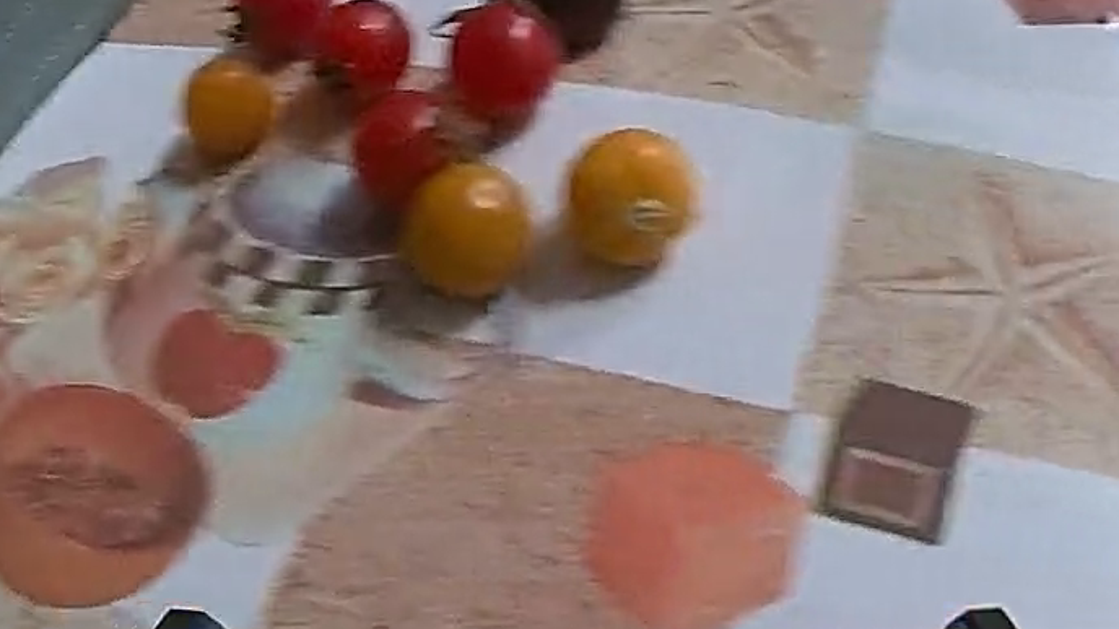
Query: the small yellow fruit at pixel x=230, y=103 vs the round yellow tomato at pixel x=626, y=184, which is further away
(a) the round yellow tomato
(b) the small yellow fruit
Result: (b)
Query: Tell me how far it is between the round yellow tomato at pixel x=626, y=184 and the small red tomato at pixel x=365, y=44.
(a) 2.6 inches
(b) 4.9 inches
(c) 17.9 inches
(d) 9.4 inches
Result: (a)
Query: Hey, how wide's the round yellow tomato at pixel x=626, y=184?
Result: 0.8 inches.
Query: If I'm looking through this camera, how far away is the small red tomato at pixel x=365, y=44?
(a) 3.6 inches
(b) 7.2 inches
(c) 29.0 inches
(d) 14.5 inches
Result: (b)
